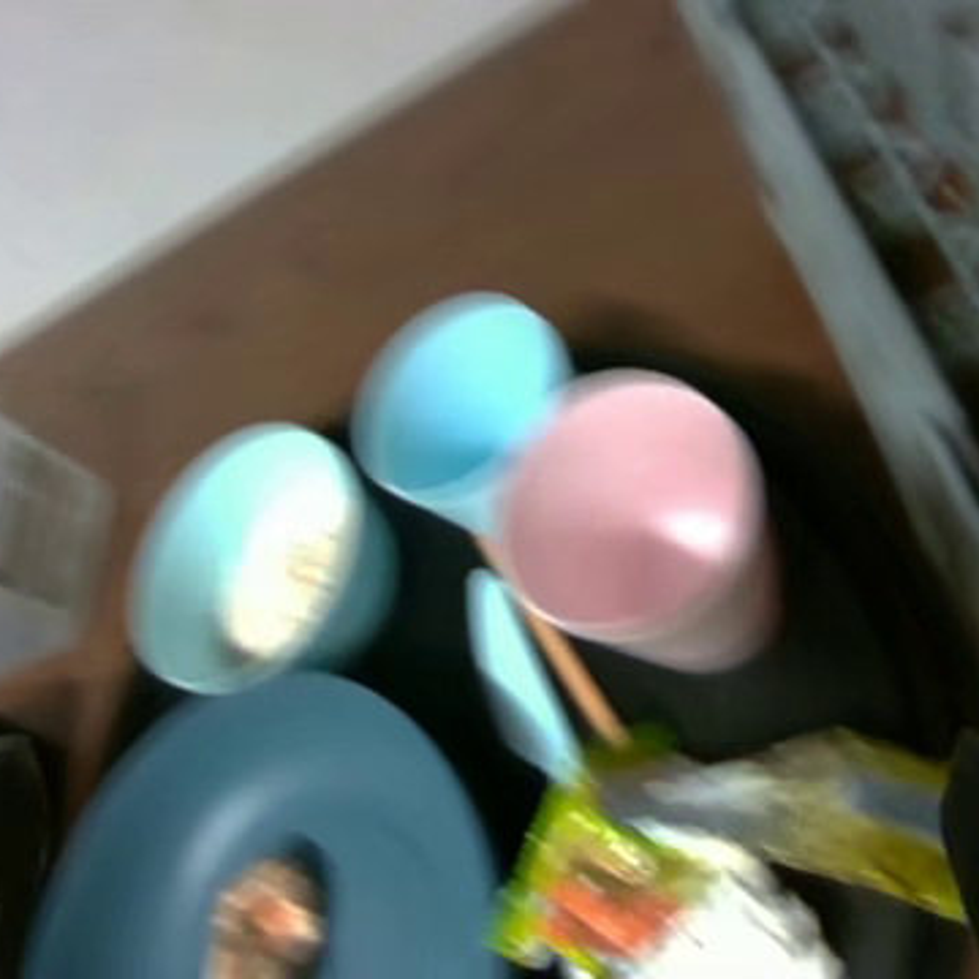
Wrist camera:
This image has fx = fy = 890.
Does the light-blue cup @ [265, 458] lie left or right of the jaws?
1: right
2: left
2
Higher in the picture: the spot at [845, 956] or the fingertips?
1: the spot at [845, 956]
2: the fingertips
2
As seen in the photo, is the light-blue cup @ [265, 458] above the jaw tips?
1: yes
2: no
1
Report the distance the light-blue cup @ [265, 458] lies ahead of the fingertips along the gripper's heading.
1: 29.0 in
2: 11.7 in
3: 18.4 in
2
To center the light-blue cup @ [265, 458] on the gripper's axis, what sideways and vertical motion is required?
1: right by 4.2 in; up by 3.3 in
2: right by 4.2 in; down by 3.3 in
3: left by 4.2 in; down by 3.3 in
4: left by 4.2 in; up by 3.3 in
3
